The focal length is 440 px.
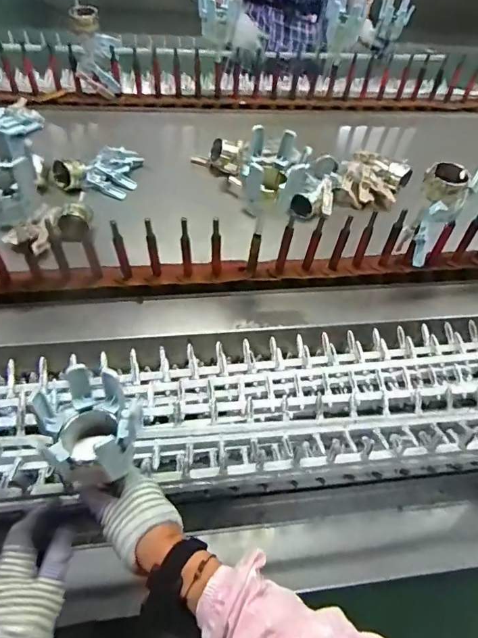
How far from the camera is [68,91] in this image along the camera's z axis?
114.6 cm

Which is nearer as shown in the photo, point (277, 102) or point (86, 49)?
point (86, 49)

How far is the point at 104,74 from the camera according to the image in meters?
1.127

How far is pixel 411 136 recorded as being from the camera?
1.384m

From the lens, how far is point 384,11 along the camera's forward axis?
142.8cm

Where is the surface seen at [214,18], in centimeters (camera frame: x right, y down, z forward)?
(-5.6, -68.6, 101.3)

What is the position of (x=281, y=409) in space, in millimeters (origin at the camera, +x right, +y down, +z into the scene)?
(66, 142, 693)

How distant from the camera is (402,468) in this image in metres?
0.709

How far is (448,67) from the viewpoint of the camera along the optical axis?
122.5 centimetres

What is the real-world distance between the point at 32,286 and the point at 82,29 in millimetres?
663

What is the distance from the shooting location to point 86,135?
1283 millimetres

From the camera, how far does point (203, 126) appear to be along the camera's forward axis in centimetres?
124.9

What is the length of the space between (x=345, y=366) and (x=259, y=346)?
5.98 inches

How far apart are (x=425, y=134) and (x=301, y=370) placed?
3.413 ft

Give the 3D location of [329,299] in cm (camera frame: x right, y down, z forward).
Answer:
(17.8, -3.8, 86.9)

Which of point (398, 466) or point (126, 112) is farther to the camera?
point (126, 112)

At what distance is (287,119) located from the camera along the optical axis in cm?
125.6

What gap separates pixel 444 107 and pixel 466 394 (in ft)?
3.187

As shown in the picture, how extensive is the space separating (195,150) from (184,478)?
1005mm

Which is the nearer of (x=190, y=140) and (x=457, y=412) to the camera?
(x=457, y=412)

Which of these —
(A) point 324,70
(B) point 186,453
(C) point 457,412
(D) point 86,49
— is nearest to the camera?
(B) point 186,453

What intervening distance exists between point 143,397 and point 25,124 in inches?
32.16

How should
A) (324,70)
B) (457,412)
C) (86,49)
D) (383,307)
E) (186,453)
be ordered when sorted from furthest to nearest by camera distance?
1. (324,70)
2. (86,49)
3. (383,307)
4. (457,412)
5. (186,453)
